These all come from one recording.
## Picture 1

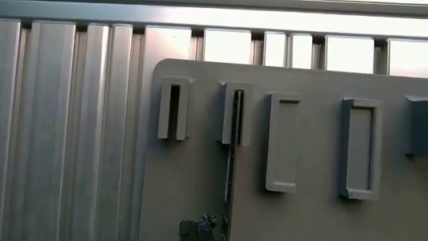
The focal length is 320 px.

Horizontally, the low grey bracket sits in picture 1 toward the right.
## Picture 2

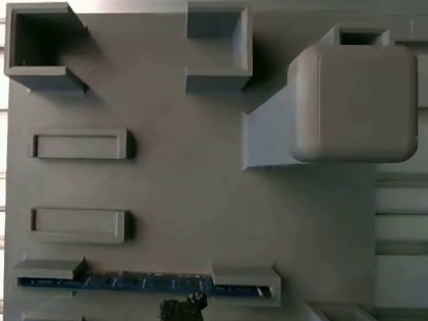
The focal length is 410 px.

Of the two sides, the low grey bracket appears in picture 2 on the left.
